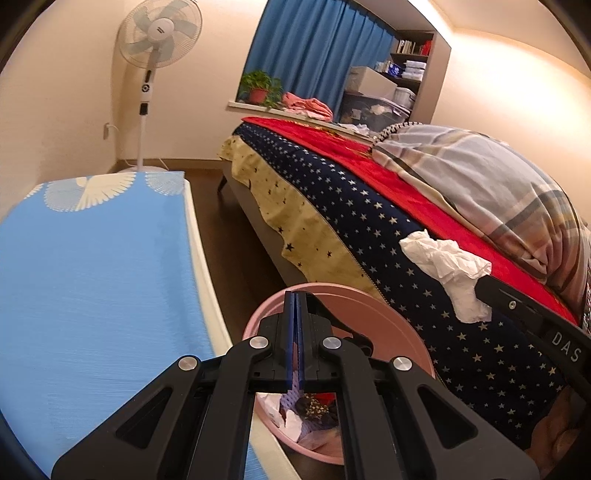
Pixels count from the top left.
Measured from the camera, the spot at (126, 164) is 110 centimeters away.
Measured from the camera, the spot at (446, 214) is 34 centimeters away.
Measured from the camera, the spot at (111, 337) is 15 centimeters away.
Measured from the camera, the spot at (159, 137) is 115 centimeters away.
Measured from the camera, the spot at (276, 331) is 9 centimeters away.
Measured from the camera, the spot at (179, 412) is 4 centimeters away.
